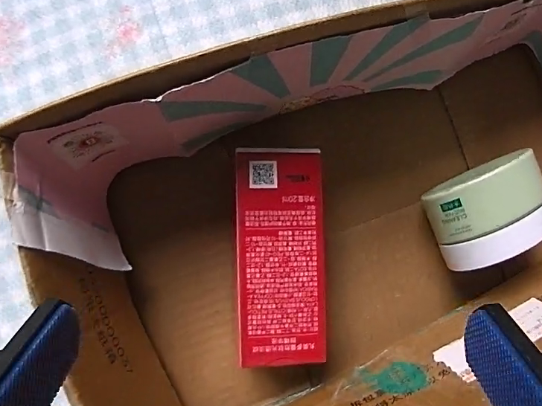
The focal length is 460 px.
Estimate the red carton's real width, not how big it looks in the image. (Unit: metres) Reply in plain English.
Answer: Around 0.041m across.
Find which of the open cardboard box and the red carton lies farther from the camera. Reply in plain English.
Answer: The red carton lies farther out.
What is the true length of the red carton, not its size in pixels? (Unit: metres) Reply in plain English.
Answer: 0.102m.
